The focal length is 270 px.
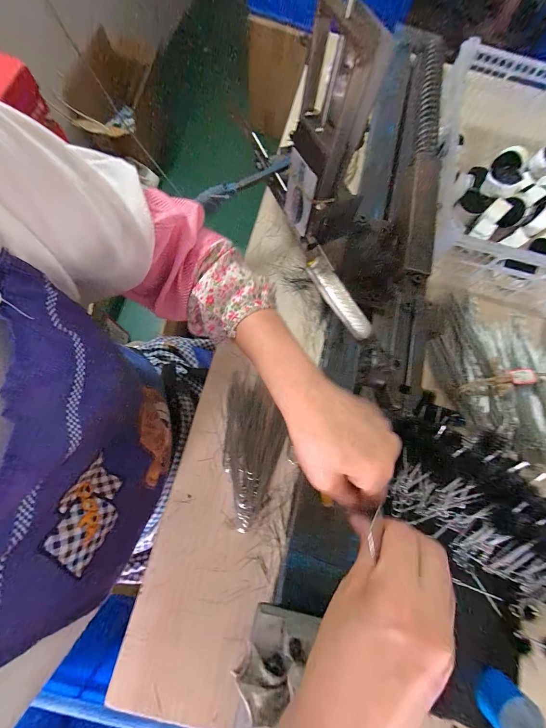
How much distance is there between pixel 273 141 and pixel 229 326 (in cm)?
48.8

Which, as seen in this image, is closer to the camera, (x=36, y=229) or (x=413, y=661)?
(x=413, y=661)

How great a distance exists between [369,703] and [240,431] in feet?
0.890

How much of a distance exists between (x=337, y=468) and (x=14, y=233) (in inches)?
9.86

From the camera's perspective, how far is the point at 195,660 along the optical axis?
32.1cm

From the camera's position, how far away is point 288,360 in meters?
0.227

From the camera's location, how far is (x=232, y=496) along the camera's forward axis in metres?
0.363

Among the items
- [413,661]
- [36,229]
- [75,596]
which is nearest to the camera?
[413,661]

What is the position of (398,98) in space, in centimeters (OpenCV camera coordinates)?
(26.6, -56.2, 57.8)

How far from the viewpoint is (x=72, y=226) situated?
183mm

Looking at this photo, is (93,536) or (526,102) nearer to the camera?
(93,536)

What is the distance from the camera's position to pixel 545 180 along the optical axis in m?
0.453

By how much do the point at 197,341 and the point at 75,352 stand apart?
1.069 feet

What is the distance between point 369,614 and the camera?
6.04 inches

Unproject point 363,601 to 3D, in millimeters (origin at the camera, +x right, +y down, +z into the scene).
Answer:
(53, 138, 159)

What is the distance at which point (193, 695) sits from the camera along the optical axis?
0.308m

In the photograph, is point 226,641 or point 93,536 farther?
point 226,641

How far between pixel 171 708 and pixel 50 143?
21.28 inches

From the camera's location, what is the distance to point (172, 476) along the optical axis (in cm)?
37.2

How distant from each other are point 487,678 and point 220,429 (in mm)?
439

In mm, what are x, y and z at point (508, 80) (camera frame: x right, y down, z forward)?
(400, -481, 463)

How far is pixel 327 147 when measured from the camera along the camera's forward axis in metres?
0.324

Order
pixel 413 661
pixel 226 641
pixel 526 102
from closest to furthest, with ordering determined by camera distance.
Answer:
pixel 413 661 → pixel 226 641 → pixel 526 102
